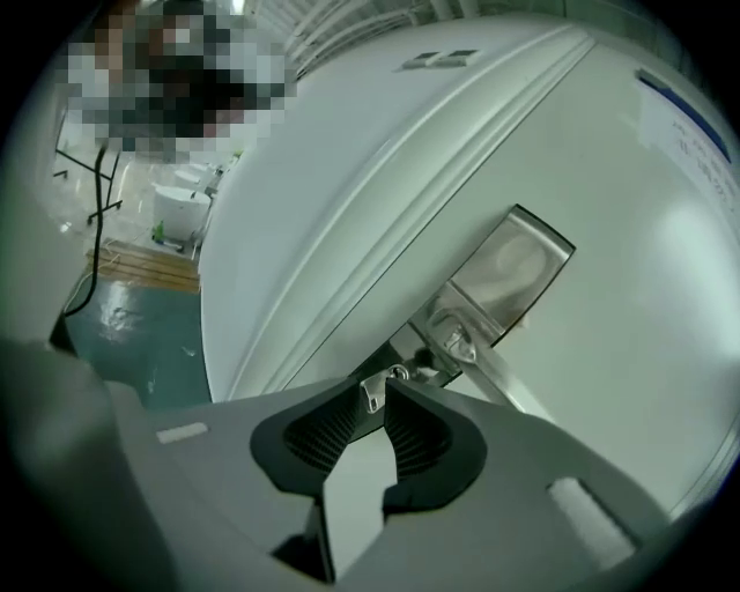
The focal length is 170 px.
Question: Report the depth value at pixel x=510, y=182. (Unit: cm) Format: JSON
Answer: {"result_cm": 12.6}

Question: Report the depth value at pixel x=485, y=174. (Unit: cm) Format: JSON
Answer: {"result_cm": 14.1}

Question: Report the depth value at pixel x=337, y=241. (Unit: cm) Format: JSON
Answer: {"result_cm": 21.2}

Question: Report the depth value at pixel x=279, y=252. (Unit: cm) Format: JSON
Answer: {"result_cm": 31.2}

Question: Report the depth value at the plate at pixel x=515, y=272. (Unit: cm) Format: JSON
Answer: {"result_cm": 11.5}

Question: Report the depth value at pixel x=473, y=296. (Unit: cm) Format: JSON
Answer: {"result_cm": 13.1}

